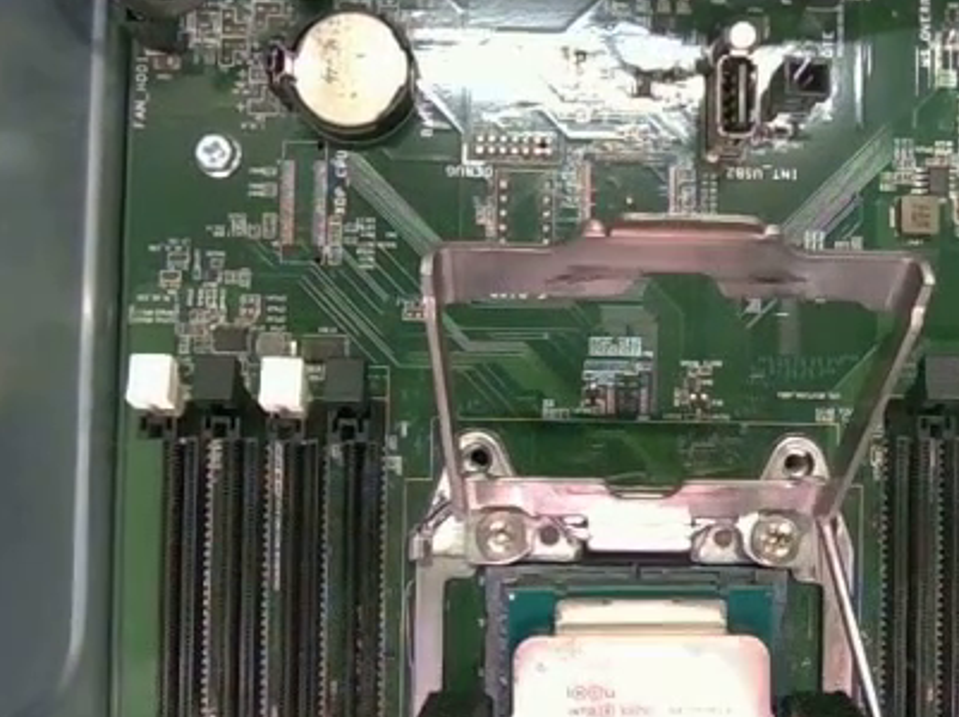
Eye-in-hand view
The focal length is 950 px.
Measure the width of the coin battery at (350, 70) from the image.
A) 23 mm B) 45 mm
A) 23 mm
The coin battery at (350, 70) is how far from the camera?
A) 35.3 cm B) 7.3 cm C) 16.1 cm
C) 16.1 cm
